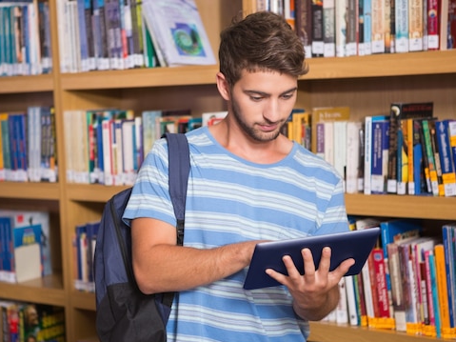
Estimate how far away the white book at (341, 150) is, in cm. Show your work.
Endpoints: (344, 121), (342, 178)
Physical span ≈ 18.1 cm
Span in the image = √((344 − 342)² + (178 − 121)²) = 57 px
Focal length ≈ 780 px
Depth = focal length × physical span / span in the image = 780 × 18.1 / 57 = 247.7 cm
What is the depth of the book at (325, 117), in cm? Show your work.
Endpoints: (318, 107), (318, 152)
Physical span ≈ 14.7 cm
Span in the image = 152 − 107 = 45 px
Depth = focal length × physical span / span in the image = 780 × 14.7 / 45 = 254.8 cm
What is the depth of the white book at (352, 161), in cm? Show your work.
Endpoints: (353, 121), (351, 193)
Physical span ≈ 22.5 cm
Span in the image = √((353 − 351)² + (193 − 121)²) = 72 px
Depth = focal length × physical span / span in the image = 780 × 22.5 / 72 = 243.8 cm
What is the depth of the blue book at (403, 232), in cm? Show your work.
Endpoints: (383, 253), (420, 225)
Physical span ≈ 14.5 cm
Span in the image = √((420 − 383)² + (253 − 225)²) = 46 px
Depth = focal length × physical span / span in the image = 780 × 14.5 / 46 = 245.9 cm
